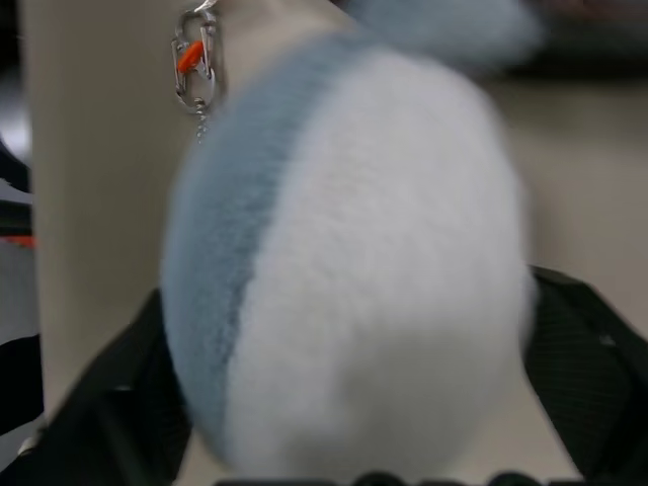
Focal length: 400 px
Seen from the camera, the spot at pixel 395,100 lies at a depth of 6.4 centimetres.
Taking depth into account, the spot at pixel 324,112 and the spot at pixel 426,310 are 3.4 centimetres apart.
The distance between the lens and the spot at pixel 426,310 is 6.0 centimetres.
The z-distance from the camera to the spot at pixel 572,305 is 7.3 centimetres.
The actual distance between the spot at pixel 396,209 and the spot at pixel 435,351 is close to 2.4 centimetres.
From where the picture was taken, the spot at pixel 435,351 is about 6.3 centimetres away.
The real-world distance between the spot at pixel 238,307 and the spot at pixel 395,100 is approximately 4.0 centimetres.
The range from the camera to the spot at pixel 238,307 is 5.7 centimetres.
